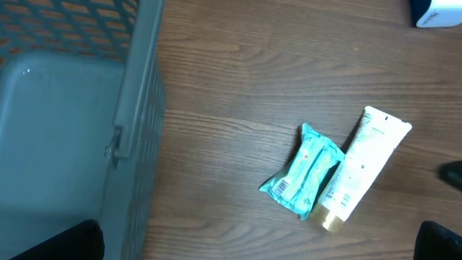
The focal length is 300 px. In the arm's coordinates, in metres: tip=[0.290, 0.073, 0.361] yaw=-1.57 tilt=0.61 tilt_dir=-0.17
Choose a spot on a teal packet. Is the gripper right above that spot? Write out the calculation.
Teal packet: pixel (291, 187)
Going straight down, the gripper lands at: (226, 188)
Error right in the picture: about 0.096 m
Error up in the picture: about 0.004 m
Picture right, in the arm's axes = (cos(yaw), sin(yaw)) = (cos(-1.57), sin(-1.57)) = (0.001, -1.000)
Picture up, in the arm's axes = (-sin(yaw), cos(yaw)) = (1.000, 0.001)
Move = error right * picture right + error up * picture up = 0.096 * (0.001, -1.000) + 0.004 * (1.000, 0.001) = (0.004, -0.096) m
Target = tip + move = (0.290, 0.073) + (0.004, -0.096) = (0.294, -0.023) m
Distance to move = sqrt(0.004^2 + (-0.096)^2) = 0.096 m
Lined up (within 0.02 m)? 0.096 >= 0.02, so no
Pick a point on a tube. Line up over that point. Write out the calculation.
Tube: pixel (382, 131)
Going straight down, the gripper lands at: (226, 188)
Error right in the picture: about 0.240 m
Error up in the picture: about 0.090 m
Picture right, in the arm's axes = (cos(yaw), sin(yaw)) = (cos(-1.57), sin(-1.57)) = (0.001, -1.000)
Picture up, in the arm's axes = (-sin(yaw), cos(yaw)) = (1.000, 0.001)
Move = error right * picture right + error up * picture up = 0.240 * (0.001, -1.000) + 0.090 * (1.000, 0.001) = (0.090, -0.240) m
Target = tip + move = (0.290, 0.073) + (0.090, -0.240) = (0.380, -0.167) m
Distance to move = sqrt(0.090^2 + (-0.240)^2) = 0.256 m
Lined up already (within 0.02 m)? 0.256 >= 0.02, so no
